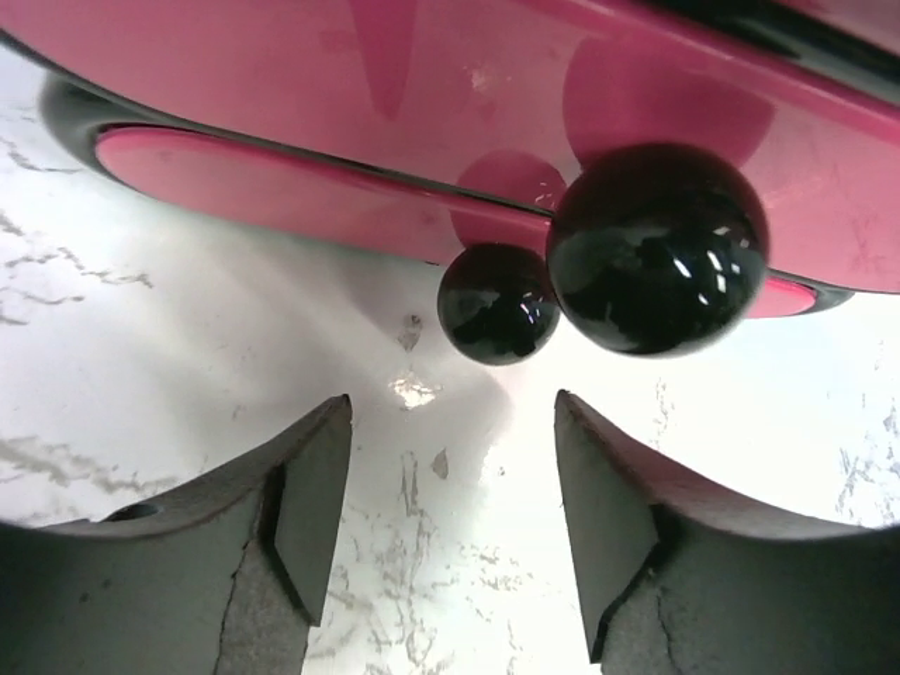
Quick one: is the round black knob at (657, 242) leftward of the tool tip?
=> no
